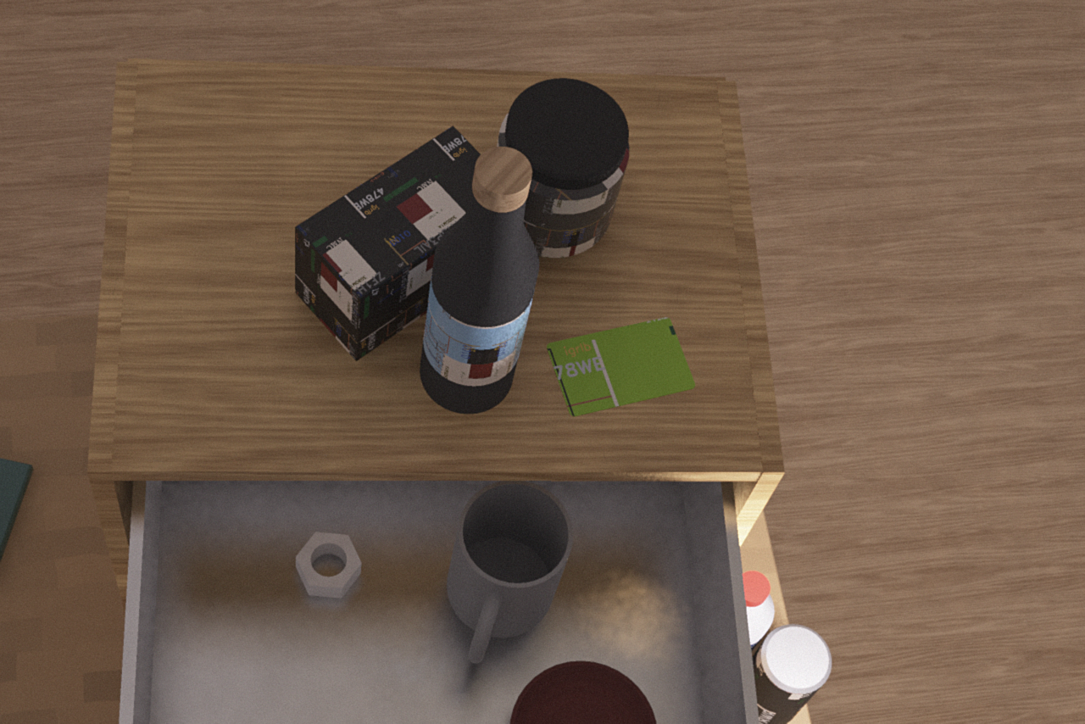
What is the direct line distance between the nut seen at (331, 547) and the card seen at (620, 366)? I need it in meters. -> around 0.24 m
Please give distance of the surface at (1, 474) from the surface at (792, 680). I need it in meters. -> around 0.78 m
Are the camera and the nut seen at (331, 547) separated by more than 2 m? Write 1 for yes and 0 for no. -> 0
How far does the mug seen at (507, 550) lie from the point of view of this shot? I need it in meters. -> around 1.22 m
Which one is more in the foreground, the card seen at (620, 366) or the surface at (772, 708)? -> the card seen at (620, 366)
The jar seen at (568, 161) — depth? I need it in meters. -> around 1.08 m
Give the 3D distance separating the mug seen at (507, 550) and the jar seen at (568, 161). I need it in meters. -> around 0.29 m
Less than 0.7 m between the lens and the surface at (629, 595)? Write 1 for yes and 0 for no. -> 0
